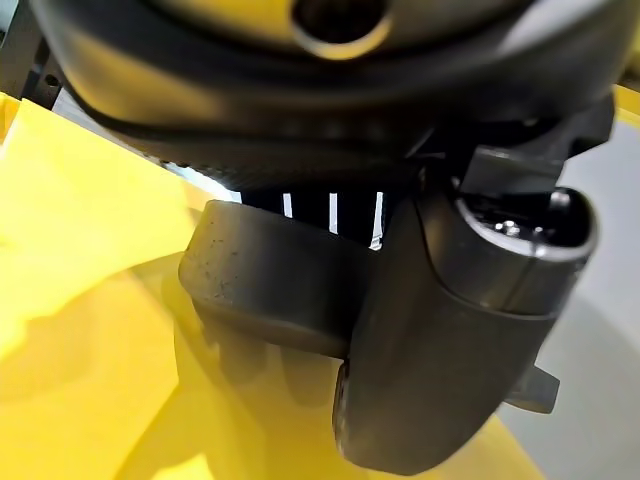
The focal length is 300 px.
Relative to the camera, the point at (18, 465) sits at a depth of 6.4 centimeters.
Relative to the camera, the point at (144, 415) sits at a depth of 9.0 centimeters.
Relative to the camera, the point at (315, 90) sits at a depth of 4.5 centimeters.
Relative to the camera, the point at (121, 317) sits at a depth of 10.4 centimeters.
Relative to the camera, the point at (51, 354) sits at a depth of 8.5 centimeters.
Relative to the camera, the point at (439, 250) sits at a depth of 5.3 centimeters.
